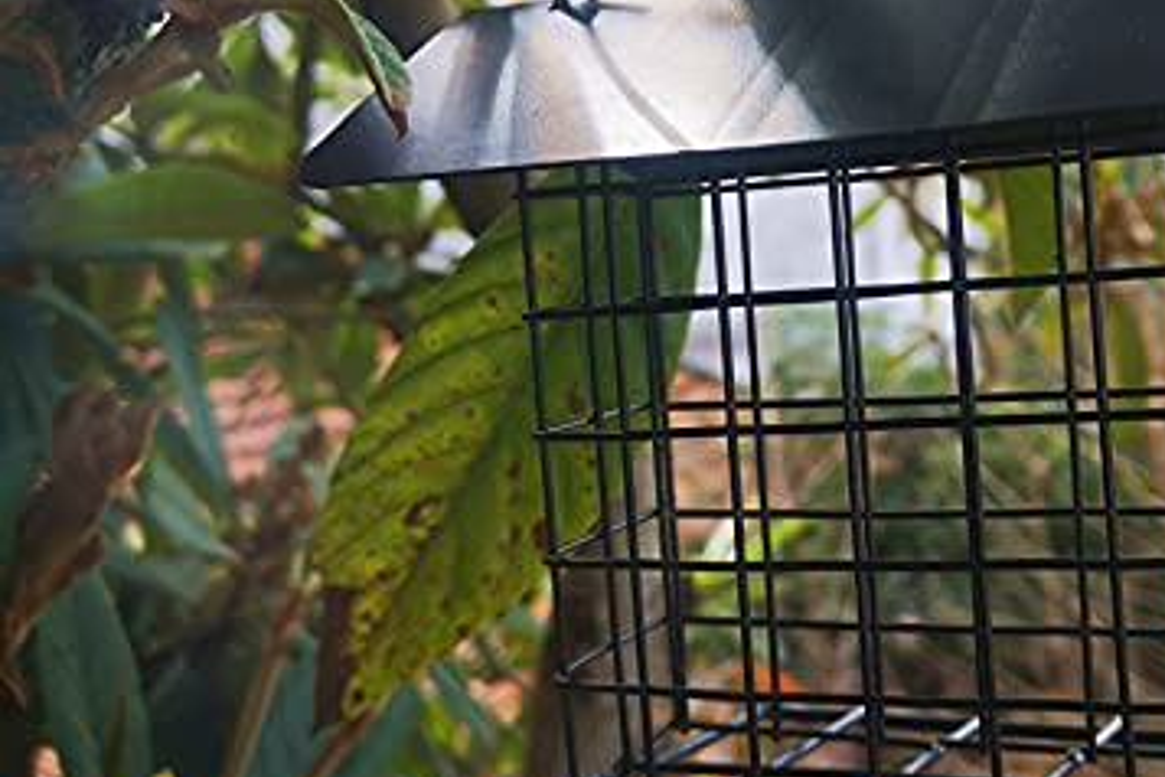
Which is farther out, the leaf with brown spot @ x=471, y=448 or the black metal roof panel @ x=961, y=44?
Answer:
From the camera's viewpoint, the farther of the leaf with brown spot @ x=471, y=448 and the black metal roof panel @ x=961, y=44 is the leaf with brown spot.
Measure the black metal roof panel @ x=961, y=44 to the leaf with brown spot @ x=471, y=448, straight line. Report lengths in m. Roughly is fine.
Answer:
The black metal roof panel @ x=961, y=44 and the leaf with brown spot @ x=471, y=448 sit about 0.15 m from each other.
